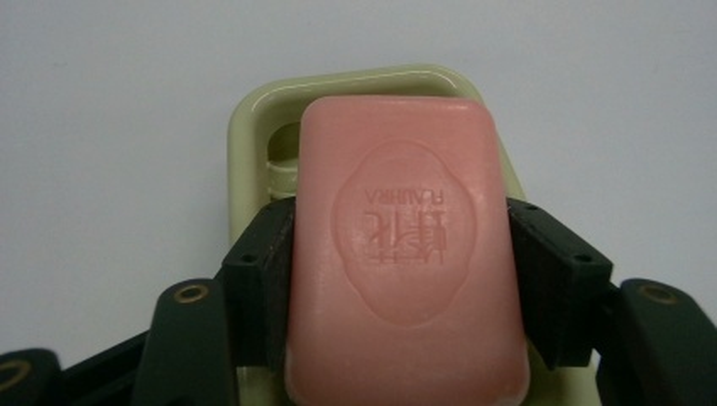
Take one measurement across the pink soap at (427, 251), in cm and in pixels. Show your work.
Actual size ≈ 4.8 cm
Endpoints: (295, 251), (511, 251)
Apparent size = 511 - 295 = 216 px
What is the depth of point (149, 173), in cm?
14.1
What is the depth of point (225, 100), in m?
0.157
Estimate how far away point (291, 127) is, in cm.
12.6
